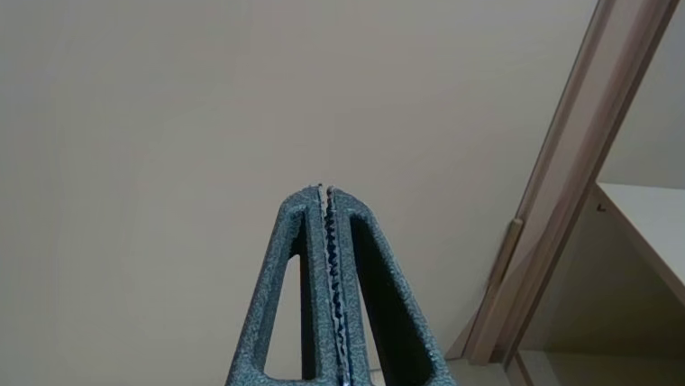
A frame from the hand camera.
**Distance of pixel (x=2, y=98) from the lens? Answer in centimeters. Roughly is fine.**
57 centimeters

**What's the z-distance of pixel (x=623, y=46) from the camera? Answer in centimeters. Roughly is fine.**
71 centimeters

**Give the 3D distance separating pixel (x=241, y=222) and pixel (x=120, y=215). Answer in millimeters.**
152 millimeters

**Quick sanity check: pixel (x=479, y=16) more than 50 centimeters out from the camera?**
yes

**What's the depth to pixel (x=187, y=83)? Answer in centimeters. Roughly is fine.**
62 centimeters

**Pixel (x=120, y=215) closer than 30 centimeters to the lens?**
no

